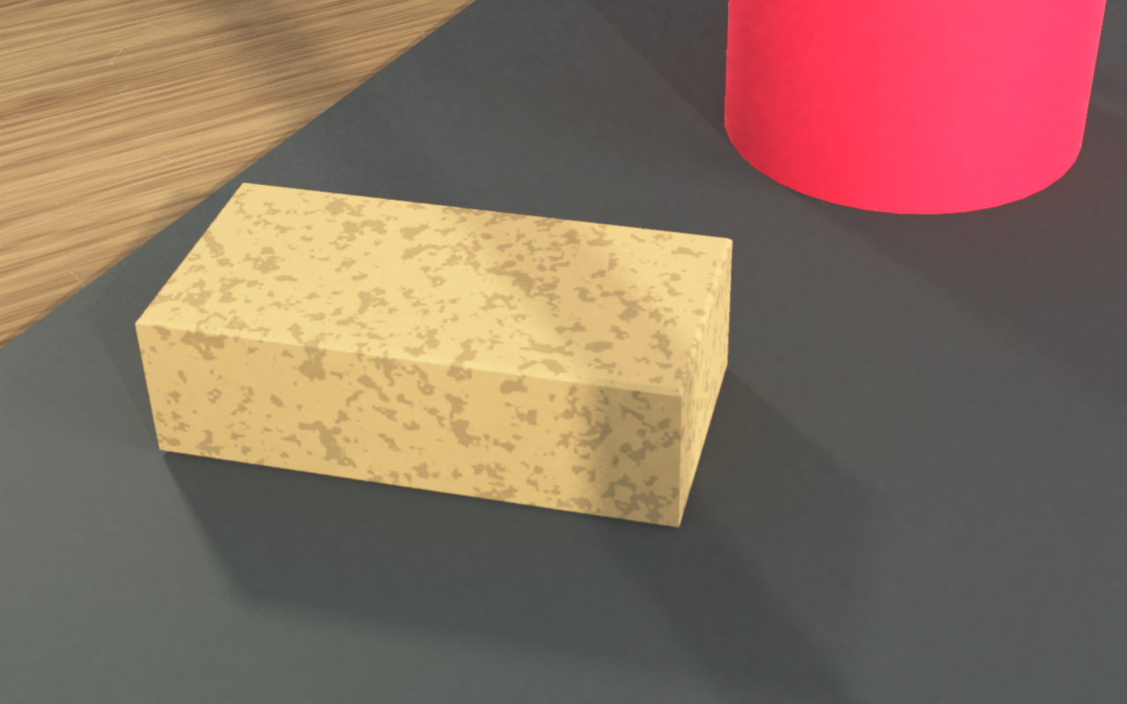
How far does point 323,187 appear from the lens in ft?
1.27

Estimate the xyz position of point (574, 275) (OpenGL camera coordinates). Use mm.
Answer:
(2, 13, -305)

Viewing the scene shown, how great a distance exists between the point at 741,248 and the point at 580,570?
100mm

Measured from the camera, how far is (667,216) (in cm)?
37.4

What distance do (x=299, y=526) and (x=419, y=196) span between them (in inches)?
4.17

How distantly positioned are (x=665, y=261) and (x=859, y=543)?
0.06 metres

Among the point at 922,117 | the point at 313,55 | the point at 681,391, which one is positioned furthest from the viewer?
the point at 313,55

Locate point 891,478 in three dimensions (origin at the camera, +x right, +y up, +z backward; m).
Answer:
(0.056, -0.021, -0.304)

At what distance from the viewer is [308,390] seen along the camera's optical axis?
296 millimetres

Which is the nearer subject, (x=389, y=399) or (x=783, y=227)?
(x=389, y=399)

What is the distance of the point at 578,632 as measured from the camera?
0.28 metres

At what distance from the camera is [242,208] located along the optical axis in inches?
12.79

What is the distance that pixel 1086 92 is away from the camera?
378 millimetres

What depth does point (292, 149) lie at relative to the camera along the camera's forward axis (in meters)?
0.40

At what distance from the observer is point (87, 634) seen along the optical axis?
278mm

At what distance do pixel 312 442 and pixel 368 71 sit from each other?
0.16 meters

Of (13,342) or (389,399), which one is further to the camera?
(13,342)

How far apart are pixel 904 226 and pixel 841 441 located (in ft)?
0.24

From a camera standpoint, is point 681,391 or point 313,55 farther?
point 313,55

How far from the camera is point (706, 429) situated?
0.31 m

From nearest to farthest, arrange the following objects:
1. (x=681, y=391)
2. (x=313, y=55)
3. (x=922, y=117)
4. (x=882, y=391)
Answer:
(x=681, y=391), (x=882, y=391), (x=922, y=117), (x=313, y=55)

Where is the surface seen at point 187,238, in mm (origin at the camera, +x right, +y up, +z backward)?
(-77, 23, -370)

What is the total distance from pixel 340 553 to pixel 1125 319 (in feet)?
0.51
